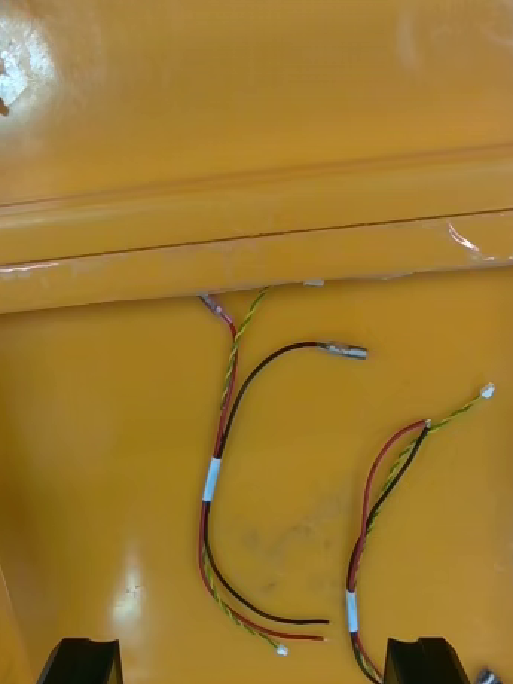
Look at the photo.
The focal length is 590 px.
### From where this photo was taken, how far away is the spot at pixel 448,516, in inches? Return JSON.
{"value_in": 10.8}

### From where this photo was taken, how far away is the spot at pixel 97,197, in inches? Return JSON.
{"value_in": 9.6}

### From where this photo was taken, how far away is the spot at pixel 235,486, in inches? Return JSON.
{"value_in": 10.9}

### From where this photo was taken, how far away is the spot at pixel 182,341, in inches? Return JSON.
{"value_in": 10.2}

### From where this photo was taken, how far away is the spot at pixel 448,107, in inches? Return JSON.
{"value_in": 9.0}

